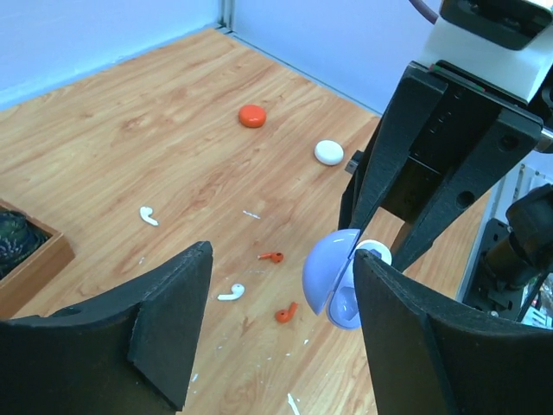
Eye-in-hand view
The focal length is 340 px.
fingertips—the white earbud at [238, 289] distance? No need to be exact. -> 27 cm.
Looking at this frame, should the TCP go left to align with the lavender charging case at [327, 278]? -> Nope.
